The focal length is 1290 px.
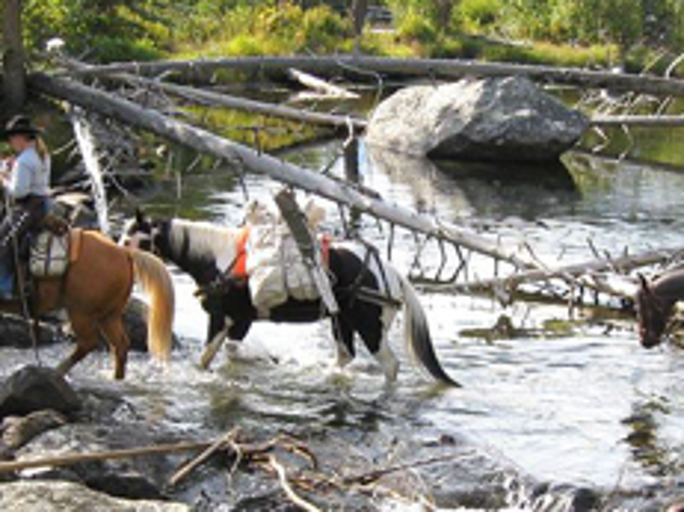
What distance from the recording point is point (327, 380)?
48.9 feet

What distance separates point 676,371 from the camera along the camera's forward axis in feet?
51.7

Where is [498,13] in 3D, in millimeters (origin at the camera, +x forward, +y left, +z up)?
(59863, -7342, 11342)

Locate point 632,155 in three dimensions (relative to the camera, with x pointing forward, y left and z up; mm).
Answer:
(35394, -8040, 2790)

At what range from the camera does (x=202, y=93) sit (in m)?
23.3

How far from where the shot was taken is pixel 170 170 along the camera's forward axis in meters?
26.9

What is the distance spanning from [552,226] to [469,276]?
14.4 ft

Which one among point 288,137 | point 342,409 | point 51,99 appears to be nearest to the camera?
point 342,409

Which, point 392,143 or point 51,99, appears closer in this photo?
point 51,99

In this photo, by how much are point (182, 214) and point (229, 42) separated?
18216mm

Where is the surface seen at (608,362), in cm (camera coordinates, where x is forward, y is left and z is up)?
(1607, -334, -133)

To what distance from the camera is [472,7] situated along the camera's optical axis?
5986cm

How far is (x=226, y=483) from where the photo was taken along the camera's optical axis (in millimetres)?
11160

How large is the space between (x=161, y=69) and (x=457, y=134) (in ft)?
25.1

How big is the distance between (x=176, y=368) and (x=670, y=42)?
47.6m

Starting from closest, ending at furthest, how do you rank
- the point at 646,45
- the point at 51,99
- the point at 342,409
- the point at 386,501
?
the point at 386,501, the point at 342,409, the point at 51,99, the point at 646,45

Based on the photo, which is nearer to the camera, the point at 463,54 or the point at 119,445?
the point at 119,445

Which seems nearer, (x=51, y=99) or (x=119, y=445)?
(x=119, y=445)

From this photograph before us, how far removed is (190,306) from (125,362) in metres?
4.15

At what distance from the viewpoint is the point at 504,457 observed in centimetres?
1238

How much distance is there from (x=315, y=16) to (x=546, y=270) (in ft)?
96.3

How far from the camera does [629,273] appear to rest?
59.0 feet

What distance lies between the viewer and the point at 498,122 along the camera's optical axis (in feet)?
102
